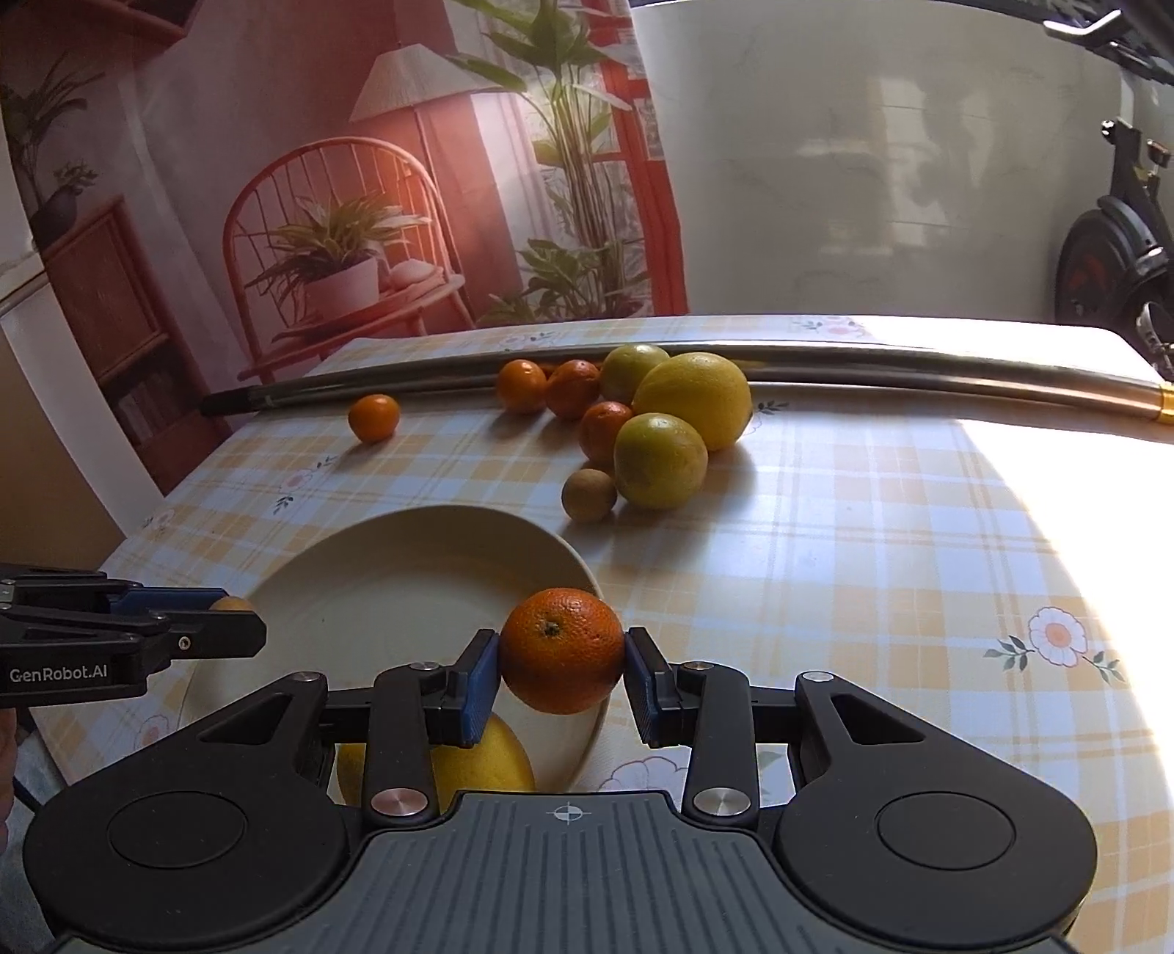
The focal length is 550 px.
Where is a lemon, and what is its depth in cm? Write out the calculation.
Location: (703, 389)
Opposite edges: (650, 370), (749, 421)
Apparent size = √((749 - 650)² + (421 - 370)²) = 111 px
Actual size ≈ 5.9 cm
Depth = focal length · actual size / apparent size = 550 · 5.9 / 111 = 29.2 cm
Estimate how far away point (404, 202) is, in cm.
85.2
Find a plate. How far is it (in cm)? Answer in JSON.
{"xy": [401, 588], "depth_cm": 26.5}
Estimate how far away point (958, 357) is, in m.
0.274
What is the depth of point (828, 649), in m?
0.189
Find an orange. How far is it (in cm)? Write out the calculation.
Location: (560, 650)
Opposite edges: (562, 588), (562, 713)
Apparent size = 713 - 588 = 125 px
Actual size ≈ 3.2 cm
Depth = focal length · actual size / apparent size = 550 · 3.2 / 125 = 14.1 cm
